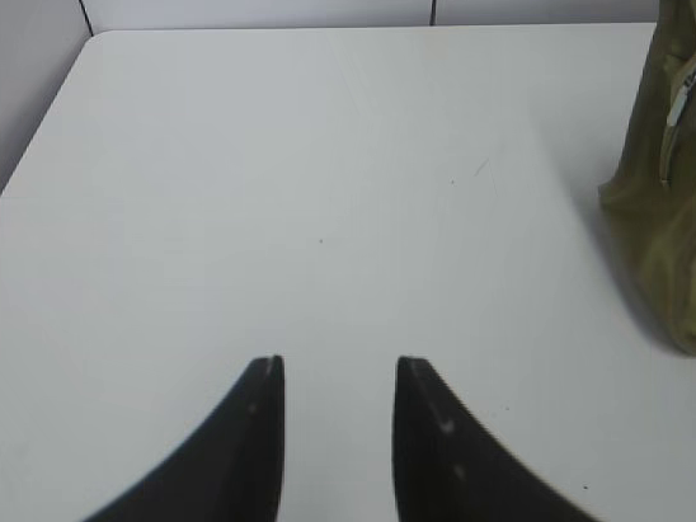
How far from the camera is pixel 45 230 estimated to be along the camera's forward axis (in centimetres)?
51.0

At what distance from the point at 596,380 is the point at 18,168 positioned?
0.511m

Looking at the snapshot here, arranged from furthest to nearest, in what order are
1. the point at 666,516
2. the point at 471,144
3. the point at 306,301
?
the point at 471,144, the point at 306,301, the point at 666,516

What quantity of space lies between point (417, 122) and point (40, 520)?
45.4 centimetres

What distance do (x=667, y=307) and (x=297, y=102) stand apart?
393 millimetres

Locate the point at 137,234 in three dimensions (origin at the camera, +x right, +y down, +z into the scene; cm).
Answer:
(-17.2, -2.2, 50.7)

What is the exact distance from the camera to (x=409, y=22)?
29.09 inches

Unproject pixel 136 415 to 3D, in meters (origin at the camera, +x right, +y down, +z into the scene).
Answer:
(-0.135, 0.098, 0.398)

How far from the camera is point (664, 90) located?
39.5cm

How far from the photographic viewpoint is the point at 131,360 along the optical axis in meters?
0.426

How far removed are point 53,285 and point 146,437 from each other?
156mm

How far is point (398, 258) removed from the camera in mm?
491

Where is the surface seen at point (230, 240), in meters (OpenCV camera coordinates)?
(-0.096, -0.017, 0.504)

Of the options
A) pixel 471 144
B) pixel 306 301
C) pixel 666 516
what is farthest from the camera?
pixel 471 144

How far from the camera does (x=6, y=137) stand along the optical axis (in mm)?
589

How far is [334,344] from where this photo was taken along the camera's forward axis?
0.436 m

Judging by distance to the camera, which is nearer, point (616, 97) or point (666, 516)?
point (666, 516)

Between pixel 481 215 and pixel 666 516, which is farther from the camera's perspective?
pixel 481 215

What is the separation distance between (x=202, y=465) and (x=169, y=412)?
341 millimetres

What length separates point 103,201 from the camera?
0.535 metres

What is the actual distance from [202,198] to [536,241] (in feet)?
0.926

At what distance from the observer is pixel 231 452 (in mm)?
84

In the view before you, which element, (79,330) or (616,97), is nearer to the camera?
(79,330)
